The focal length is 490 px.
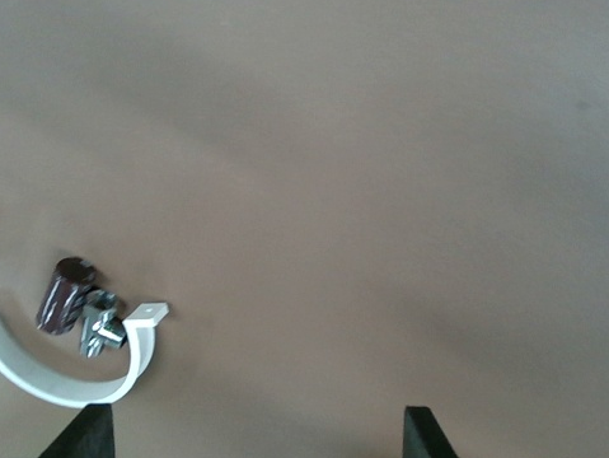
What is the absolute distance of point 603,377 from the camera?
1.091ft

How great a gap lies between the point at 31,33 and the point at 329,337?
0.287 metres

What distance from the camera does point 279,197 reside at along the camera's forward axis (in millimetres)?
325

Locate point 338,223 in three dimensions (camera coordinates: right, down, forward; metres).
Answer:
(0.022, -0.004, 0.324)

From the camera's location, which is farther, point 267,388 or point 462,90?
point 267,388

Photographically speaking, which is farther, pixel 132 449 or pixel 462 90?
pixel 132 449

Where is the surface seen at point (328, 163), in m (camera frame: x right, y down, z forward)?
(0.015, -0.041, 0.309)

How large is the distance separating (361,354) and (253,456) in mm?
155

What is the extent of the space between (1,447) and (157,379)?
0.770 feet

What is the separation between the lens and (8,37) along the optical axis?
0.315 m

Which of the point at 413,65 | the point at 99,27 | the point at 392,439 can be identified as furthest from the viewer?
the point at 392,439

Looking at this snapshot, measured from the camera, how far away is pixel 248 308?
365 mm

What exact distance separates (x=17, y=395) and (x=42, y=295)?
0.441 ft

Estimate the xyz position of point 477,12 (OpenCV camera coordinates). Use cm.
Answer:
(9.0, -11.3, 26.1)

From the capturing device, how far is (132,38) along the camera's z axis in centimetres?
30.1

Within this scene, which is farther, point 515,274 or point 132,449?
point 132,449

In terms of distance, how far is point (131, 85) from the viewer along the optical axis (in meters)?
0.313

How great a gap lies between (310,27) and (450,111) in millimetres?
92

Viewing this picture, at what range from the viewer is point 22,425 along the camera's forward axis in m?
0.477

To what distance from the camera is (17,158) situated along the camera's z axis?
351 mm

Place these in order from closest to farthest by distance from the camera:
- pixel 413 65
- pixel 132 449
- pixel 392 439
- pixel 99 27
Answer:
pixel 413 65 → pixel 99 27 → pixel 392 439 → pixel 132 449

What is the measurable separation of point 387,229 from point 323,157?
0.203 feet

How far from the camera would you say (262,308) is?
363 mm
